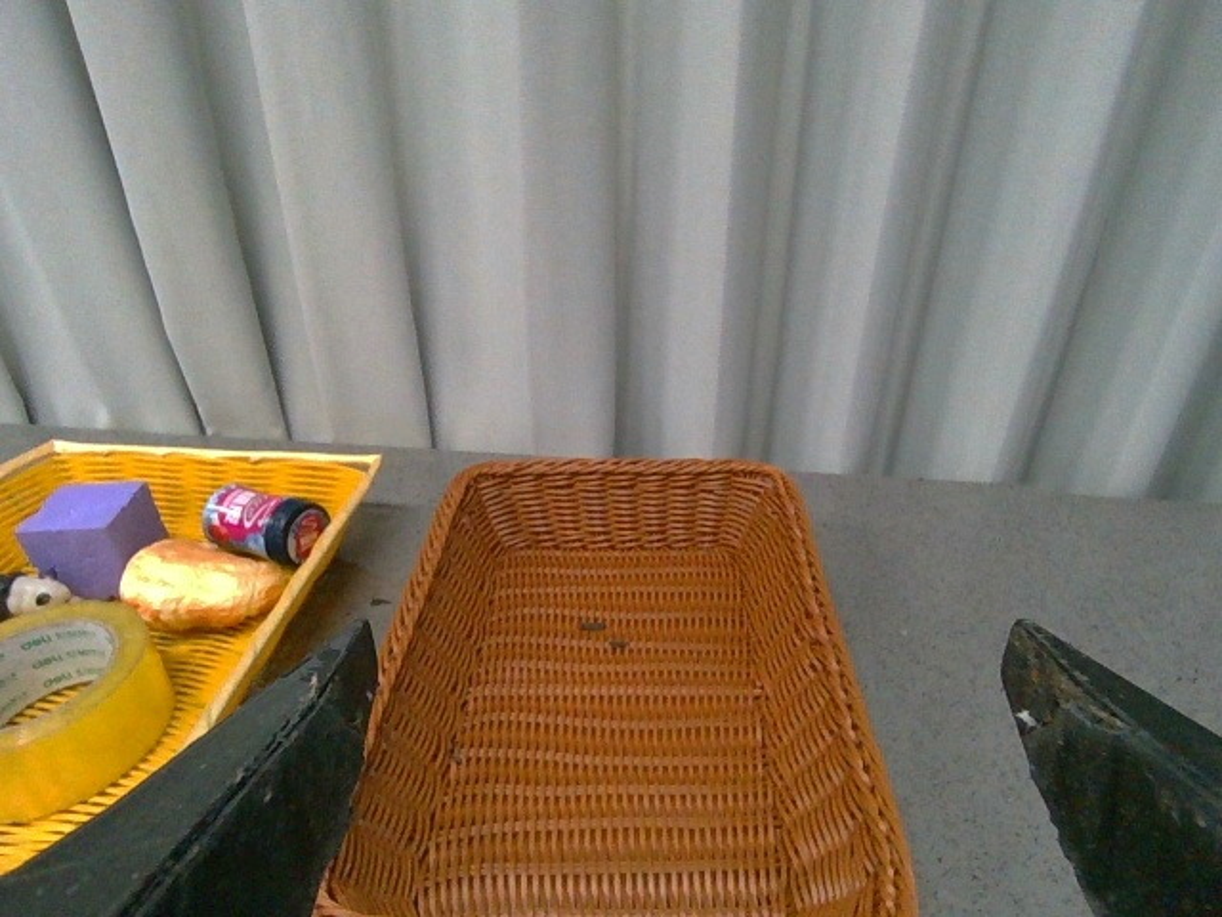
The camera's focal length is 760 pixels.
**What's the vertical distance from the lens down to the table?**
34.6 cm

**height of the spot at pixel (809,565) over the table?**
7.2 cm

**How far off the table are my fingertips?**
27.7 cm

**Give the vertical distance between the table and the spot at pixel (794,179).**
25.4 cm

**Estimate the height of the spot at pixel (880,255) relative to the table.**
20.4 cm

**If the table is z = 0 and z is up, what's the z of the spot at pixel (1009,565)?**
0.0 cm

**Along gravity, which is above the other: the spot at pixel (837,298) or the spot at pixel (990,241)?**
the spot at pixel (990,241)

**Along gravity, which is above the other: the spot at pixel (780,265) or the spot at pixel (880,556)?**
the spot at pixel (780,265)

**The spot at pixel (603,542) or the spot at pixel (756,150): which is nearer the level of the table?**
the spot at pixel (603,542)

